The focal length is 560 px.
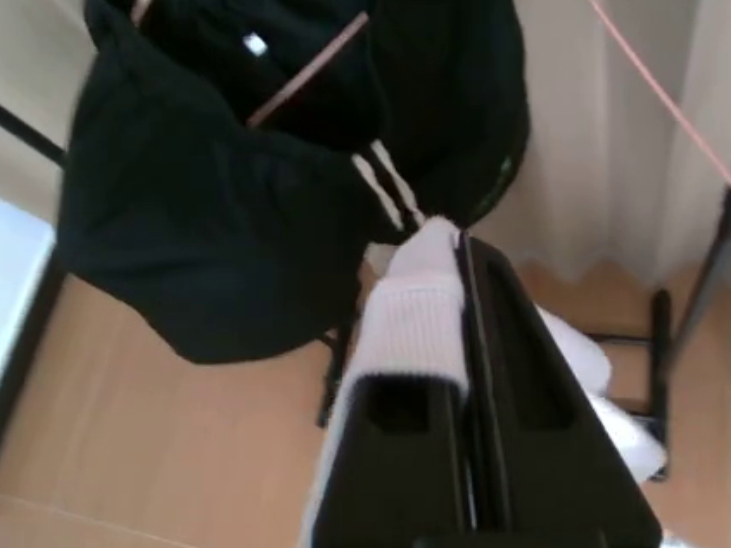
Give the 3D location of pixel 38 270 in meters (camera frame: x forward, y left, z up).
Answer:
(1.847, 1.026, 0.010)

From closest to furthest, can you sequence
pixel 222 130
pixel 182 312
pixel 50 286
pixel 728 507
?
pixel 222 130 < pixel 182 312 < pixel 728 507 < pixel 50 286

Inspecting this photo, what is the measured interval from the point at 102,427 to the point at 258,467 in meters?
0.531

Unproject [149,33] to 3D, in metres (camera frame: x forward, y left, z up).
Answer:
(0.441, 0.163, 0.182)

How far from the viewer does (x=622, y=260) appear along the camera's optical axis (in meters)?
1.257

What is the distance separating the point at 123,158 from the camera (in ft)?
1.492

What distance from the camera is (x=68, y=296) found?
1959 mm

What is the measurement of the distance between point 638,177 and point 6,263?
1.753 meters

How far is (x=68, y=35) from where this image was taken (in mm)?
911

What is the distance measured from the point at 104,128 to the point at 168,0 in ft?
0.353

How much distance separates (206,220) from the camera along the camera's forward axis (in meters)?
0.495

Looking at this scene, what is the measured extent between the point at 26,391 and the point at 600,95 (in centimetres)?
184.8

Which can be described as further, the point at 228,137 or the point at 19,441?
the point at 19,441

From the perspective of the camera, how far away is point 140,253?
0.493 m

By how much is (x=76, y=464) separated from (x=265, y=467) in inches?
23.25

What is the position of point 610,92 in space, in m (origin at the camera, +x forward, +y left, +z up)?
(0.792, -0.355, 0.263)

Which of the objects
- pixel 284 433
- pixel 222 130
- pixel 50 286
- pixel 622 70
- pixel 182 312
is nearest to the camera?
pixel 222 130

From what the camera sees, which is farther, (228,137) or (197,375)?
(197,375)

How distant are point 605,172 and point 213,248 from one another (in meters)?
0.753

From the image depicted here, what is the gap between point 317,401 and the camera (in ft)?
4.904

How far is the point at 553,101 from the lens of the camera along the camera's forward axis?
30.74 inches

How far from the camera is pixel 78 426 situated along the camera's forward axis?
1.705 m

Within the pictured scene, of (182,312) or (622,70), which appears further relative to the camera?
(622,70)
